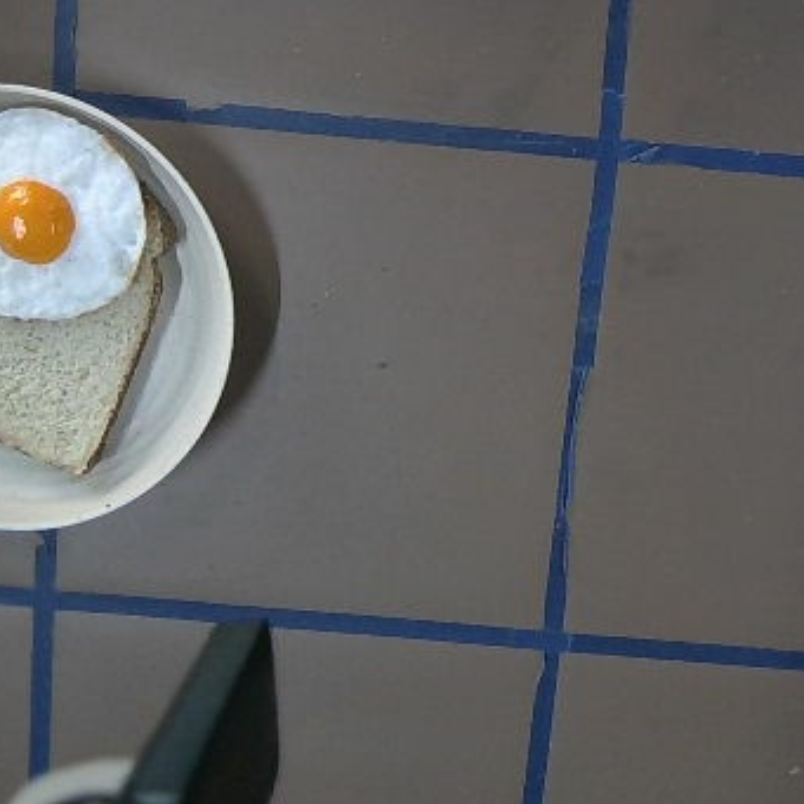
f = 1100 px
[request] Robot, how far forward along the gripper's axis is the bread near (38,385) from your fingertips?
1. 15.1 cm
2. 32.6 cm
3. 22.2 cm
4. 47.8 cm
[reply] 2.
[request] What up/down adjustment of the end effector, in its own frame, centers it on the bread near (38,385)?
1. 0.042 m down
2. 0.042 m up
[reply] 1.
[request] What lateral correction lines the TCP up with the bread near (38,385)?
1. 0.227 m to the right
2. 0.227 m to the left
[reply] 2.
